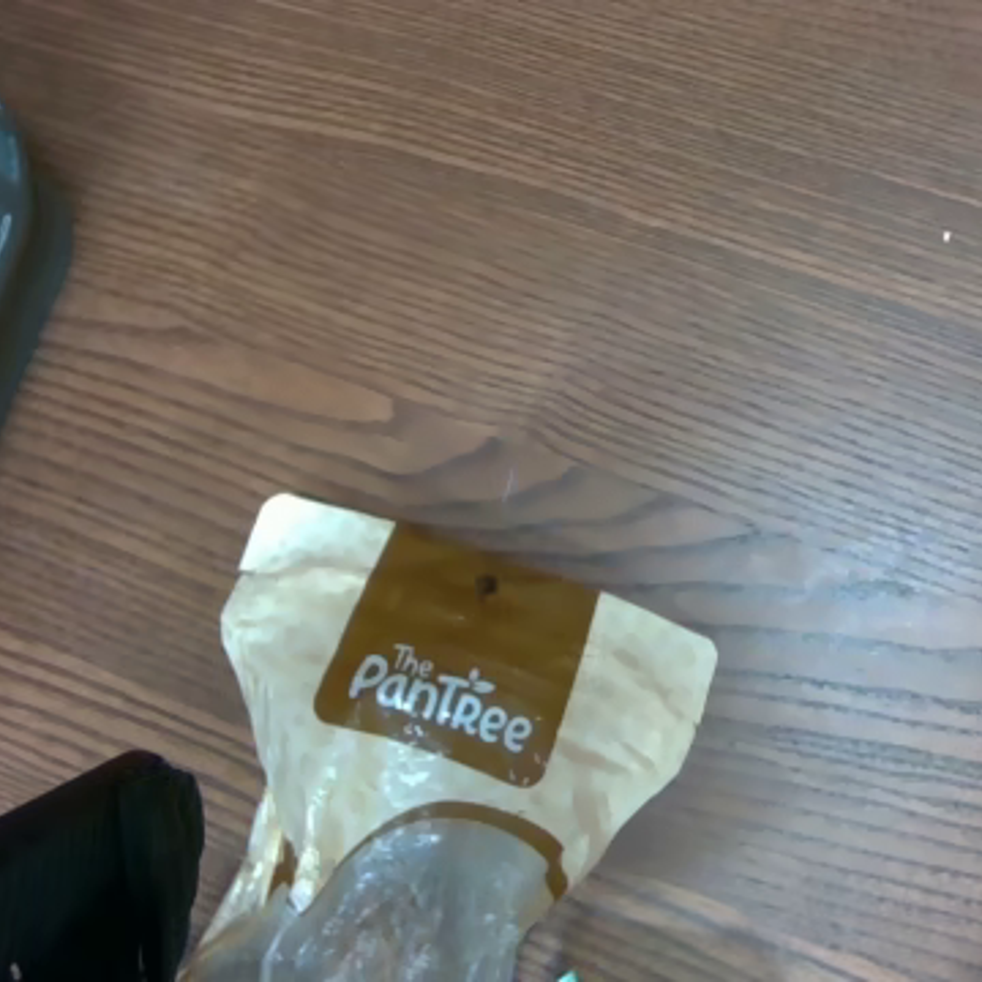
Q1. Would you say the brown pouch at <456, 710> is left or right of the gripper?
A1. left

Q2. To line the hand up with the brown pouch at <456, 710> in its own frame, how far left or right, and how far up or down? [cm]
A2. 4.2 left, 9.3 down

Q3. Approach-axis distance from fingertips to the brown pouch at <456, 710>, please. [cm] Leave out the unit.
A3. 12.7

